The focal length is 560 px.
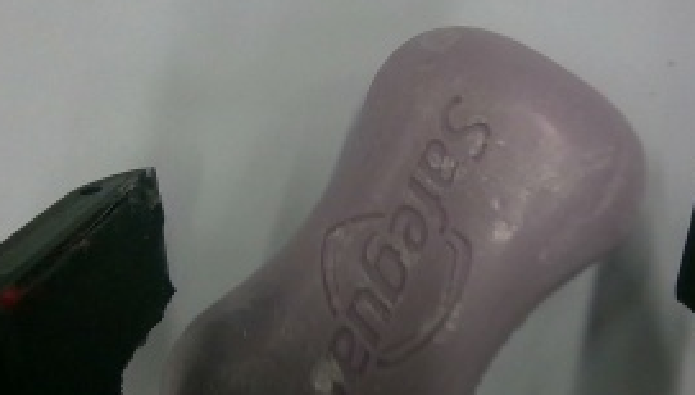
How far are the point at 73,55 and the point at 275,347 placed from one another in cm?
9.8

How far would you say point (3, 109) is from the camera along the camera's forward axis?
0.466 ft

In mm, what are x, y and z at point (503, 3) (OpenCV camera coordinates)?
(35, -44, 122)

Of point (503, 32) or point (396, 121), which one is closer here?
point (396, 121)

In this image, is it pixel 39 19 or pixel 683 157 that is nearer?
pixel 683 157

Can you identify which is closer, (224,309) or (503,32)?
(224,309)

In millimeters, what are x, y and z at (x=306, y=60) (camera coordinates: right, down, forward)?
(-9, -32, 129)

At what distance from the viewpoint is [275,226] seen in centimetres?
12.4

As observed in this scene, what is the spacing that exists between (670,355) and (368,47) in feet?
0.293

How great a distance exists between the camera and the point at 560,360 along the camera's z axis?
0.109m

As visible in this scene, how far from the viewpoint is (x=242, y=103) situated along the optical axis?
130mm

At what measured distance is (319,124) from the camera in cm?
12.6

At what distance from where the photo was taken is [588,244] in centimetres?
8.7

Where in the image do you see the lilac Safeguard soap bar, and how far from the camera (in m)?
(419, 280), 0.085 m

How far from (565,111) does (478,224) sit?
2.3 centimetres

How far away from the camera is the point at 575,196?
8.5 cm

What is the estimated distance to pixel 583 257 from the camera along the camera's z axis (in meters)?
0.088
